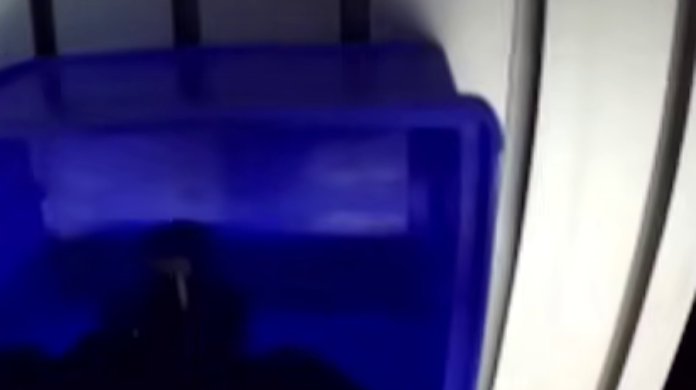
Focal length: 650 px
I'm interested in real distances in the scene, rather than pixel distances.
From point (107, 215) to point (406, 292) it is 10.4 cm.
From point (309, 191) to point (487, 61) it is 6.7 cm.
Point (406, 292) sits 21.0 cm from the camera.
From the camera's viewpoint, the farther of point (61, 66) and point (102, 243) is point (102, 243).
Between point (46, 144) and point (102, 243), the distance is 4.0 cm.
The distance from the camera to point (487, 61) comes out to 18.3 cm.
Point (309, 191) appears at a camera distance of 19.9 cm.
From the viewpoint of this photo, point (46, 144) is 20.0 cm away.
